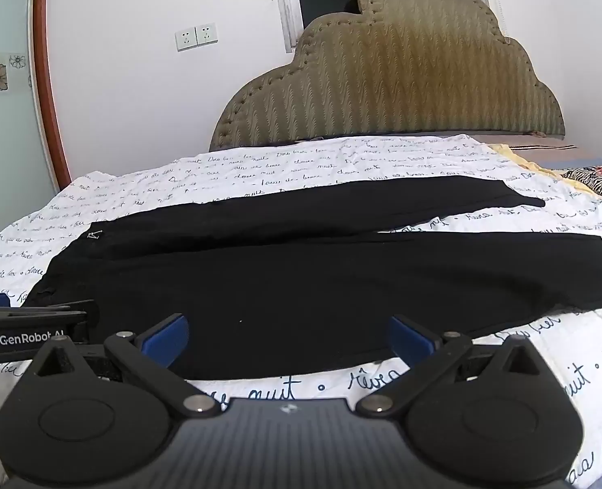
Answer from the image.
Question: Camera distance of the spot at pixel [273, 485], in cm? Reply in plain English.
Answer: In camera coordinates, the spot at pixel [273, 485] has a depth of 3.5 centimetres.

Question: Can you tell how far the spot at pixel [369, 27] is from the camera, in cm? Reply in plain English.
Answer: The camera is separated from the spot at pixel [369, 27] by 98.3 centimetres.

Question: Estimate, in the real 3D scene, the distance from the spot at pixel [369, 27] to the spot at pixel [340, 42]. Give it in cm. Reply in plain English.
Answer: A string stretched from the spot at pixel [369, 27] to the spot at pixel [340, 42] would measure 15.0 centimetres.

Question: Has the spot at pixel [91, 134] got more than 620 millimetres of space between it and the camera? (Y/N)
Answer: Y

